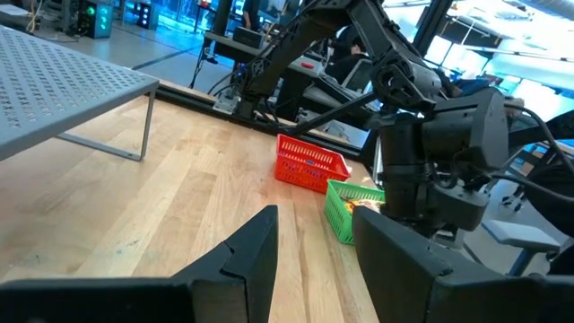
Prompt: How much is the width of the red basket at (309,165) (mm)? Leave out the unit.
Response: 140

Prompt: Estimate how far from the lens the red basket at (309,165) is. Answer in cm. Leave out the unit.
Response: 55.3

